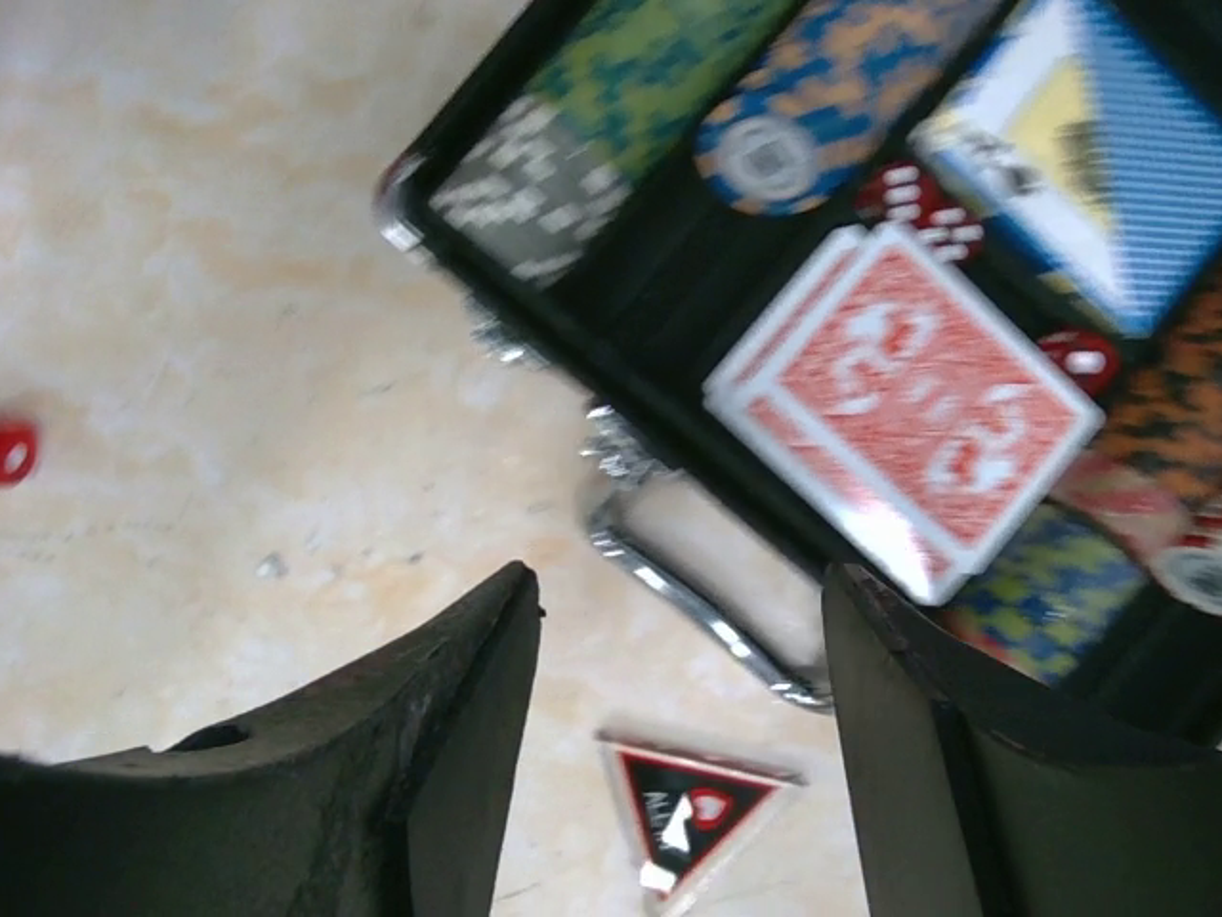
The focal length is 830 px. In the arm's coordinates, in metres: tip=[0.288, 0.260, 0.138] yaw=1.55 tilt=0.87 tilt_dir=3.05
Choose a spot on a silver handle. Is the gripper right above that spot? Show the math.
Silver handle: pixel (737, 644)
Spot straight below the gripper: (658, 526)
Gap right in the picture ≈ 0.026 m
Gap up in the picture ≈ -0.037 m
Picture right, in the arm's axes = (cos(yaw), sin(yaw)) = (cos(1.55), sin(1.55)) = (0.021, 1.000)
Picture up, in the arm's axes = (-sin(yaw), cos(yaw)) = (-1.000, 0.021)
Move = gap right × picture right + gap up × picture up = 0.026 × (0.021, 1.000) + (-0.037) × (-1.000, 0.021) = (0.038, 0.025) m
New position = tip + move = (0.288, 0.260) + (0.038, 0.025) = (0.326, 0.285) m
Distance to move = √(0.038² + 0.025²) = 0.045 m
Lined up (within 0.02 m)? 0.045 ≥ 0.02, so no
